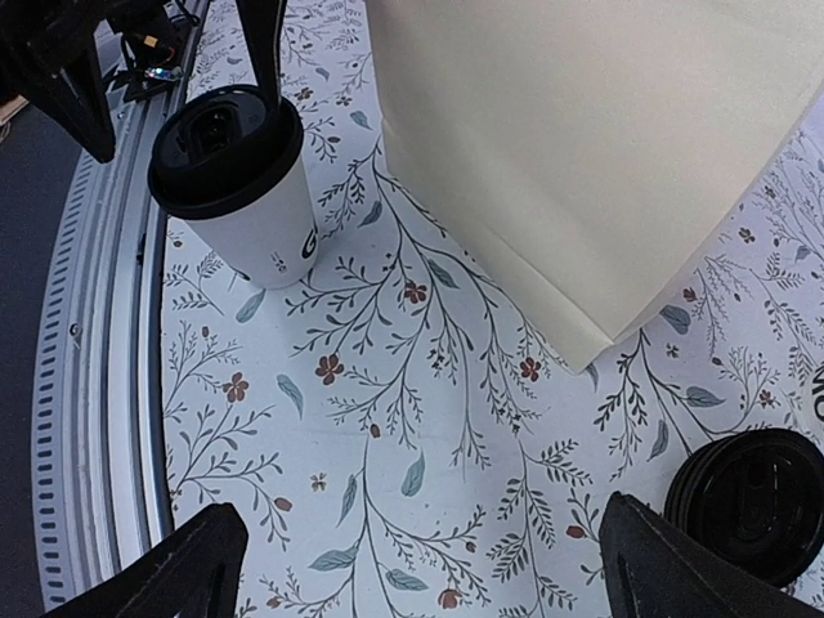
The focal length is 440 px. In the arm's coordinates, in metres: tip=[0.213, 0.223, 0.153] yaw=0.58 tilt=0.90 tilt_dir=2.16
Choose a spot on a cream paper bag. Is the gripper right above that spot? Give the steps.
Cream paper bag: pixel (582, 138)
Spot straight below the gripper: (425, 517)
Offset right in the image ≈ 0.062 m
Offset up in the image ≈ 0.120 m
Image right, in the arm's axes = (cos(yaw), sin(yaw)) = (cos(0.58), sin(0.58)) = (0.836, 0.548)
Image up, in the arm's axes = (-sin(yaw), cos(yaw)) = (-0.548, 0.836)
Move = offset right × image right + offset up × image up = 0.062 × (0.836, 0.548) + 0.120 × (-0.548, 0.836) = (-0.014, 0.134) m
New position = tip + move = (0.213, 0.223) + (-0.014, 0.134) = (0.199, 0.357) m
Distance to move = √((-0.014)² + 0.134²) = 0.135 m
Lined up (within 0.02 m)? 0.135 ≥ 0.02, so no
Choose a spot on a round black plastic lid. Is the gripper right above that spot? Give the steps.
Round black plastic lid: pixel (744, 496)
Spot straight below the gripper: (425, 517)
Offset right in the image ≈ 0.171 m
Offset up in the image ≈ -0.013 m (measured in the arm's xy plane; from this camera angle, the point appears above the landing spot)
Image right, in the arm's axes = (cos(yaw), sin(yaw)) = (cos(0.58), sin(0.58)) = (0.836, 0.548)
Image up, in the arm's axes = (-sin(yaw), cos(yaw)) = (-0.548, 0.836)
Move = offset right × image right + offset up × image up = 0.171 × (0.836, 0.548) + (-0.013) × (-0.548, 0.836) = (0.150, 0.083) m
New position = tip + move = (0.213, 0.223) + (0.150, 0.083) = (0.363, 0.306) m
Distance to move = √(0.150² + 0.083²) = 0.171 m
Lined up (within 0.02 m)? 0.171 ≥ 0.02, so no
